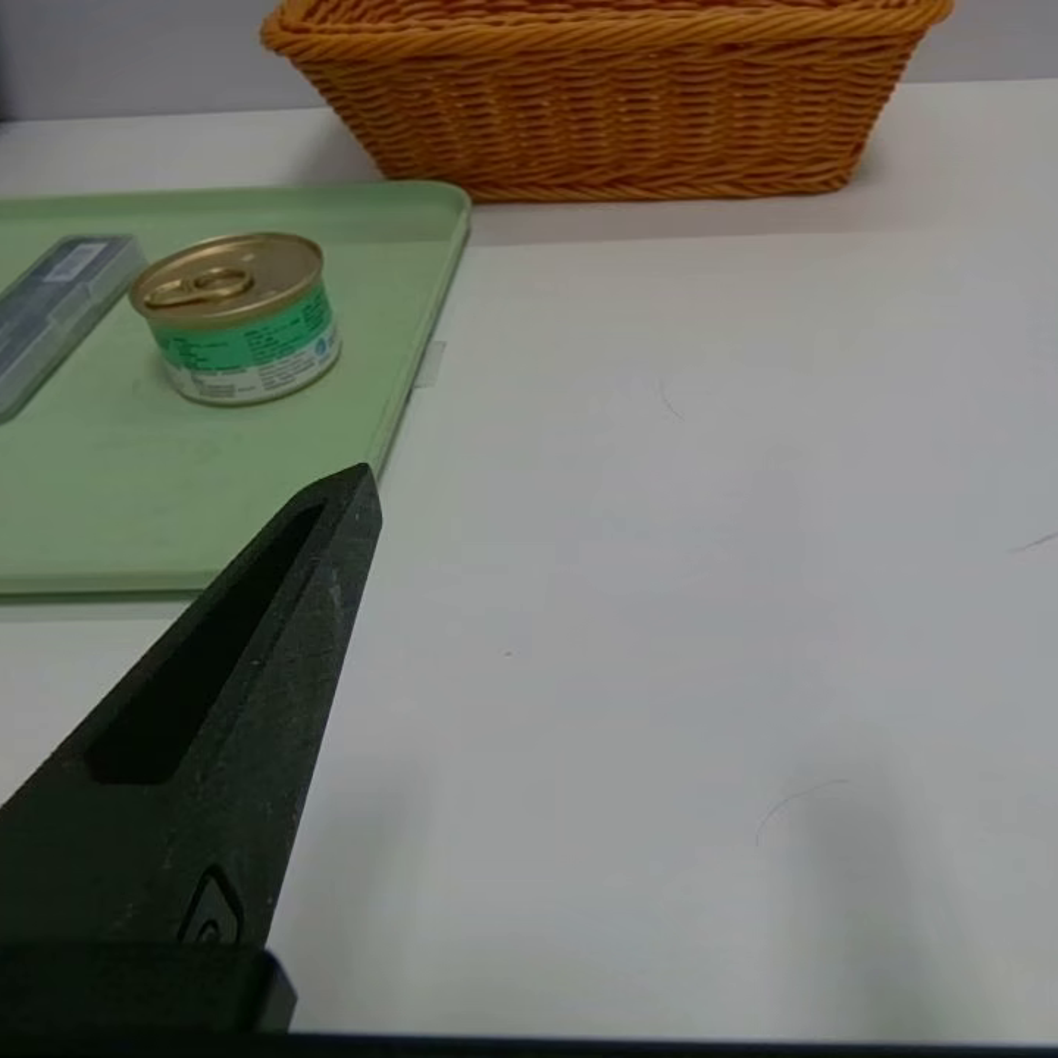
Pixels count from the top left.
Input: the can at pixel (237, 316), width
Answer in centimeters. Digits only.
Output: 5.8
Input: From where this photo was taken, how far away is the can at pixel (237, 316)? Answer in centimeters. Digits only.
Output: 31.2
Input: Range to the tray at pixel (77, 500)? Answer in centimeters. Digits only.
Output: 30.0
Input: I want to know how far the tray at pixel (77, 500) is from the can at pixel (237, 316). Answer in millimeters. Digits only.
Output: 77
